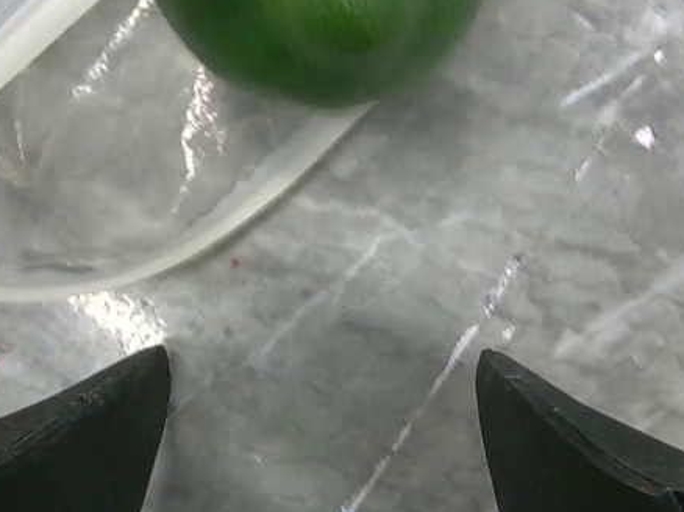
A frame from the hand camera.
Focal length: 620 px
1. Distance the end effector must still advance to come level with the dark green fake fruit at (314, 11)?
About 1.4 centimeters, forward only.
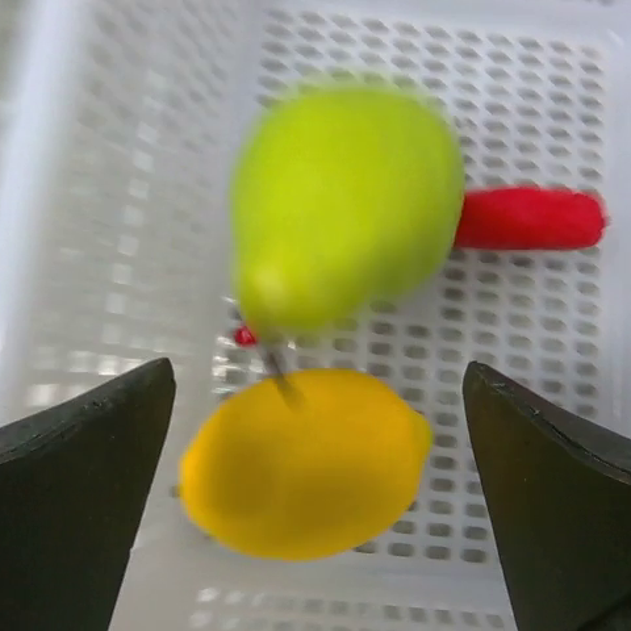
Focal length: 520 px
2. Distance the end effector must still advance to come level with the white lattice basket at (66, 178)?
About 4.1 centimeters, forward only.
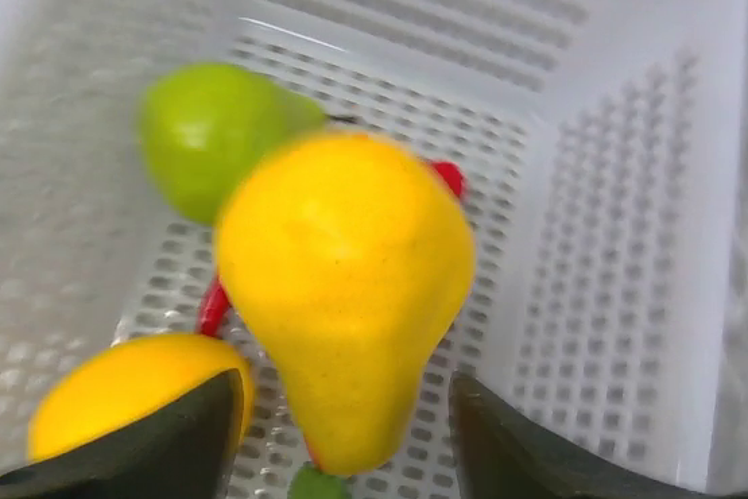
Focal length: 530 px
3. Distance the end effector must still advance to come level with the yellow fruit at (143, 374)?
About 2.9 centimeters, forward only.
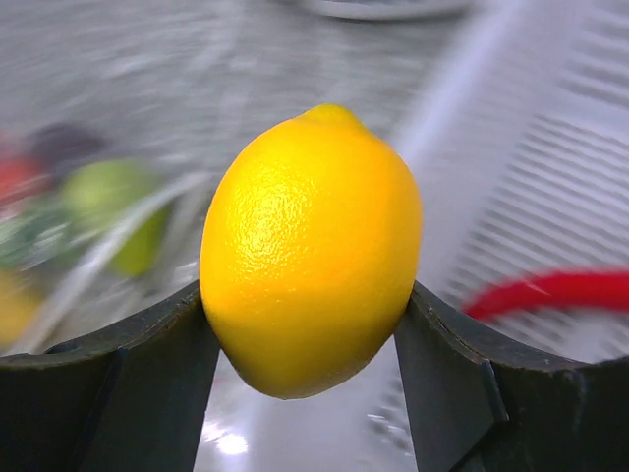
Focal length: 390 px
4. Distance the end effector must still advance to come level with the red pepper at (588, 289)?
About 4.2 centimeters, forward only.
